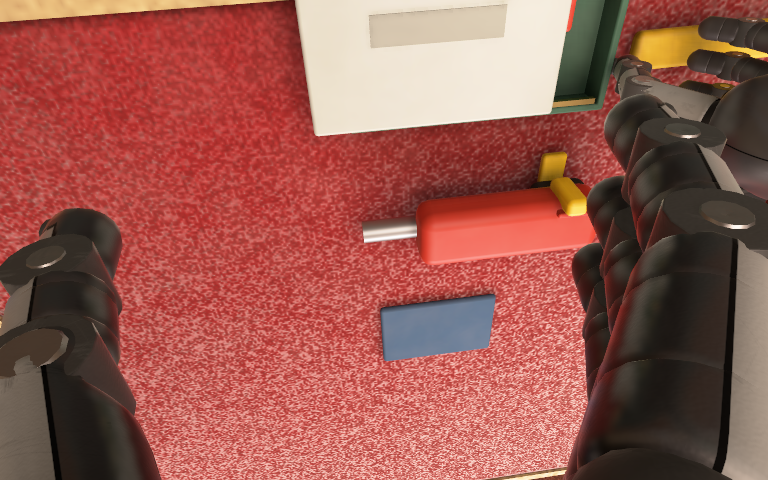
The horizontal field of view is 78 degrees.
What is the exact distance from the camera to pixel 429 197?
1.446 ft

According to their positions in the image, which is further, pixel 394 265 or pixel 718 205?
pixel 394 265

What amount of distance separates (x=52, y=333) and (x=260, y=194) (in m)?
0.338

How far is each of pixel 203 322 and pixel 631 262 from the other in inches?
18.72

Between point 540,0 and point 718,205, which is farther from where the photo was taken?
point 540,0

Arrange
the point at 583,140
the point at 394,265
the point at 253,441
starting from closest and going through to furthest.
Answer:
the point at 583,140 < the point at 394,265 < the point at 253,441

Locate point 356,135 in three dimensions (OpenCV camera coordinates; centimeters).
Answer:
(-2.3, -8.7, 39.3)

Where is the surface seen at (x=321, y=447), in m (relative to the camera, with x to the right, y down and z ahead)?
(-0.090, 0.299, 0.684)

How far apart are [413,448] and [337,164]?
0.499 m

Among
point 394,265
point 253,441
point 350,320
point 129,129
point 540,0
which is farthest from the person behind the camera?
point 253,441

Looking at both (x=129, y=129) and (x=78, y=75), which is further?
(x=129, y=129)

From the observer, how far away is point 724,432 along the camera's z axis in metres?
0.043

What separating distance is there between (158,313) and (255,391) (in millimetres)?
166

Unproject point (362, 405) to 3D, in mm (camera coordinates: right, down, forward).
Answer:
(-29, 221, 633)

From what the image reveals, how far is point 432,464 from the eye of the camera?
2.487 ft

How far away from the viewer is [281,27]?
0.336 metres

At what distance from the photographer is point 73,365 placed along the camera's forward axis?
0.081m

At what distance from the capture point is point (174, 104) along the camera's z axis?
0.359 meters

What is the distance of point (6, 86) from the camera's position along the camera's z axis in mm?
336

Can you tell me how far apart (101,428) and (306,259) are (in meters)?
0.396

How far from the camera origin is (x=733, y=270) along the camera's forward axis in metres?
0.061

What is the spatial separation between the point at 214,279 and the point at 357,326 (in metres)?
0.164

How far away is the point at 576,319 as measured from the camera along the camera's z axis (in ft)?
1.900
